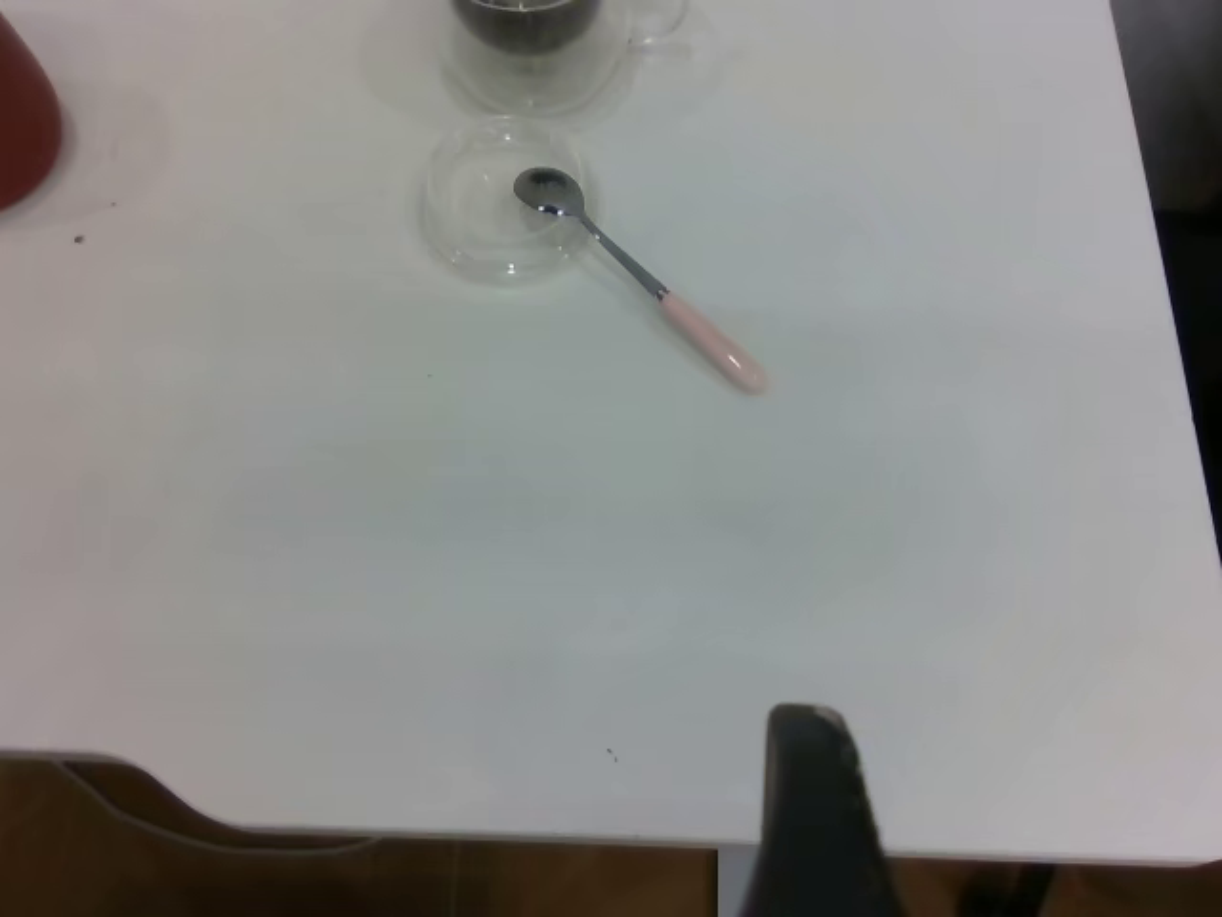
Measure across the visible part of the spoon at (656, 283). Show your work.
Actual size: about 16.2 cm
Edges: (526, 170), (767, 379)
Size in the image = sqrt((767 - 526)^2 + (379 - 170)^2) = 319 px
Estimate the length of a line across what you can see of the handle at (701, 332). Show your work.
Actual size: about 6.7 cm
Edges: (661, 296), (764, 390)
Size in the image = sqrt((764 - 661)^2 + (390 - 296)^2) = 139 px
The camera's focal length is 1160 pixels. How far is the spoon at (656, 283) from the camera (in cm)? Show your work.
Depth = focal length * actual size / size in the image = 1160 * 16.2 / 319 = 58.9 cm
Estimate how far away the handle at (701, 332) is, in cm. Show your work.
Depth = focal length * actual size / size in the image = 1160 * 6.7 / 139 = 55.9 cm
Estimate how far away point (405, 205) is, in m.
0.578
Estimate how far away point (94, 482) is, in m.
0.516
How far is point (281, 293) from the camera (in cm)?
55.7
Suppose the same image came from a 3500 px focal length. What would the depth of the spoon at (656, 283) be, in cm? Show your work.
Depth = focal length * actual size / size in the image = 3500 * 16.2 / 319 = 177.7 cm
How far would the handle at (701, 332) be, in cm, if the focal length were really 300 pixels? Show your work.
Depth = focal length * actual size / size in the image = 300 * 6.7 / 139 = 14.5 cm
